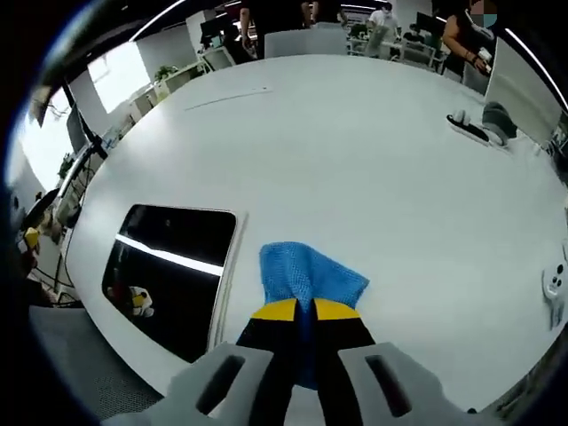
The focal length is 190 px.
Question: camera to the spot at [236, 120] distance pls
[cm] No need to be exact. Return JSON.
Answer: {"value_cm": 32}

Question: Is the spot at [298, 215] nearer the camera than the spot at [195, 162], or is it the reverse? Return JSON.
Answer: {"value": "spot at [298, 215]"}

Question: What's the additional depth of the spot at [422, 130] compared with the spot at [198, 212] (cm)? No need to be exact. Return JSON.
Answer: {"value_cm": 5}

Question: Give me the depth of the spot at [398, 290]. [cm] No need to be exact. Return JSON.
Answer: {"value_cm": 13}

Question: please estimate depth for the spot at [256, 161]
[cm] No need to be exact. Return JSON.
Answer: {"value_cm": 24}

Question: Between the spot at [256, 161] and the spot at [422, 130], what's the distance (cm)? No need to be exact. Return JSON.
Answer: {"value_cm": 29}

